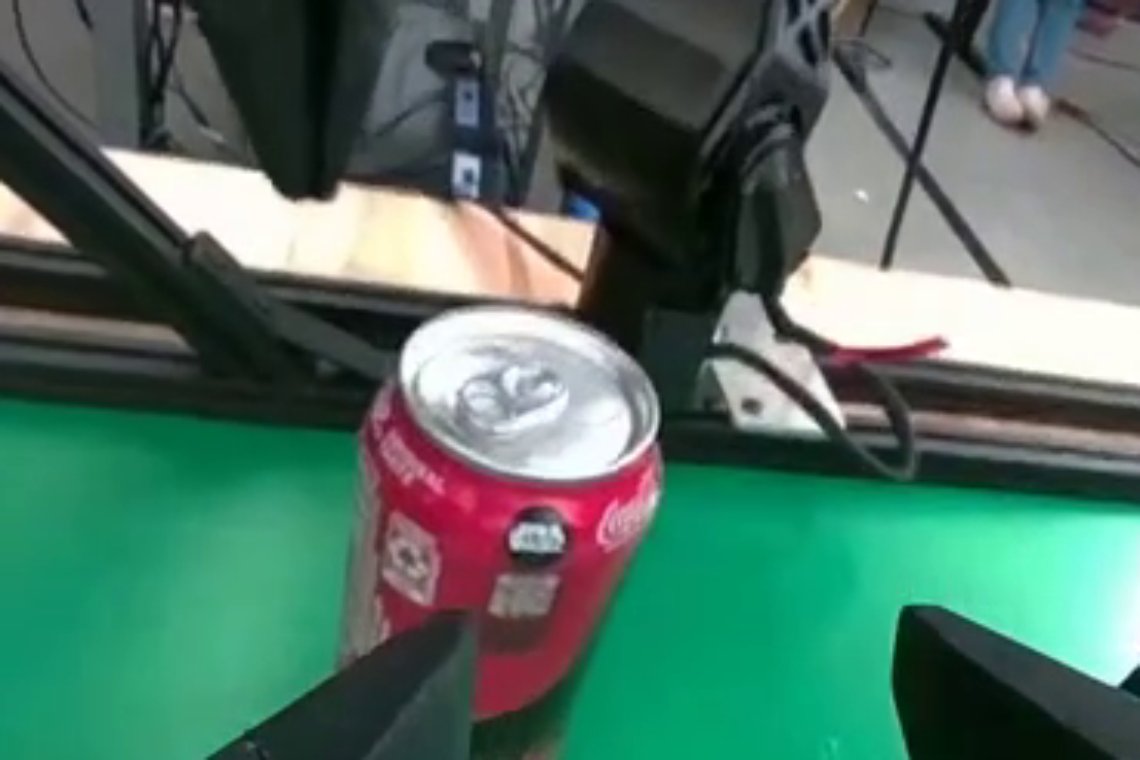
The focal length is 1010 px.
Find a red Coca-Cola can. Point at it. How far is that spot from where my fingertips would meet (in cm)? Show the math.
Where the fingertips would meet: pixel (709, 656), depth ≈ 10.9 cm
Red Coca-Cola can: pixel (511, 477), depth ≈ 18.9 cm
Forward = object depth - fingertip depth = 18.9 - 10.9 = 8.0 cm
Right of the fingertips ≈ -2.9 cm
Down from the fingertips ≈ -2.0 cm
Distance = √(forward² + right² + down²) = √(8.0² + (-2.9)² + (-2.0)²) = 8.7 cm
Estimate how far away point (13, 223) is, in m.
0.40
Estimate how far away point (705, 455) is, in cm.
39.8
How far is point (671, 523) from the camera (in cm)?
37.1
